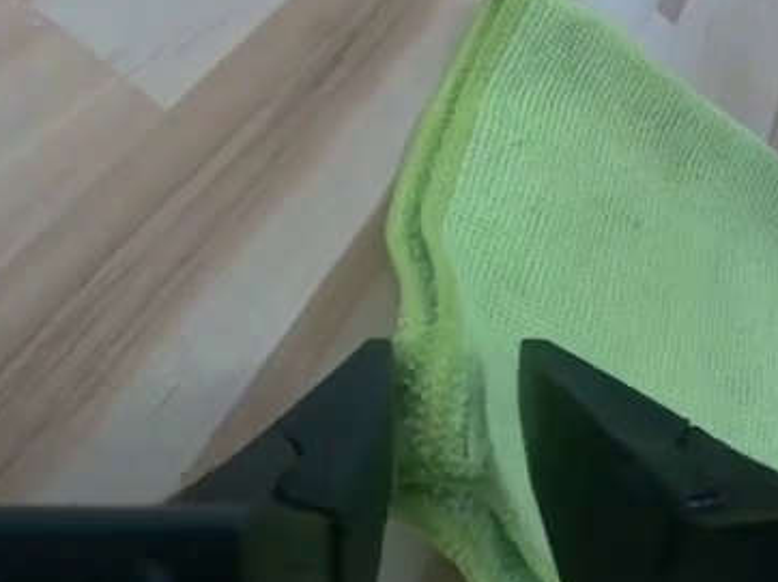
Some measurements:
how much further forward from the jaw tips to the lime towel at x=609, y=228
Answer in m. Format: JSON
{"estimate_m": 0.064}
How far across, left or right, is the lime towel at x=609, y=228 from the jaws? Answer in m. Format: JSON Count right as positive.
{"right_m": 0.043}
